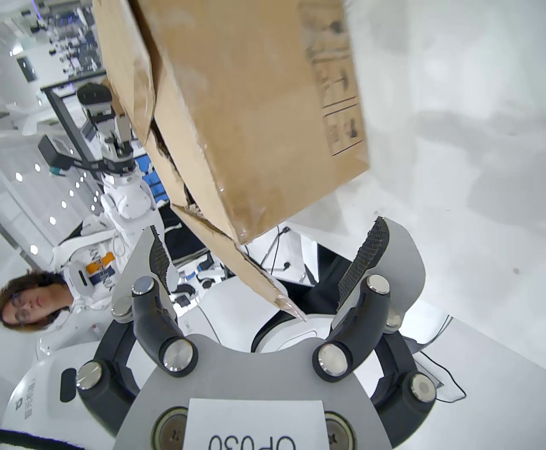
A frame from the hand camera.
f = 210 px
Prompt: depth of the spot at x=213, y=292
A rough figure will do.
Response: About 20 inches.

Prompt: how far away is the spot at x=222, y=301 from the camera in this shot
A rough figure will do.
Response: About 19 inches.

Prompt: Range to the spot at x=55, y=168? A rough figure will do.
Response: About 13 inches.

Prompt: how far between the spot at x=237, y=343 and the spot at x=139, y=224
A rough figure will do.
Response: About 15 inches.

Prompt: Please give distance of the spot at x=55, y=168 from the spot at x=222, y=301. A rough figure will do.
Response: About 16 inches.

